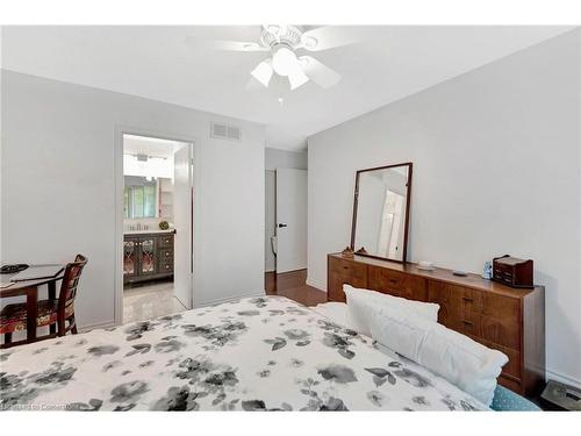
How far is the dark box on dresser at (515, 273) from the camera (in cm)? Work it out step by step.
Endpoints: (492, 271), (533, 271)
Real size ≈ 29.9 cm
Apparent size = 533 - 492 = 41 px
Focal length ≈ 250 px
Depth = focal length × real size / apparent size = 250 × 29.9 / 41 = 182.3 cm
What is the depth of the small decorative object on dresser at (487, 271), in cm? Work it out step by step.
Endpoints: (488, 260), (486, 279)
Real size ≈ 15.1 cm
Apparent size = √((488 - 486)² + (279 - 260)²) = 19 px
Depth = focal length × real size / apparent size = 250 × 15.1 / 19 = 198.7 cm
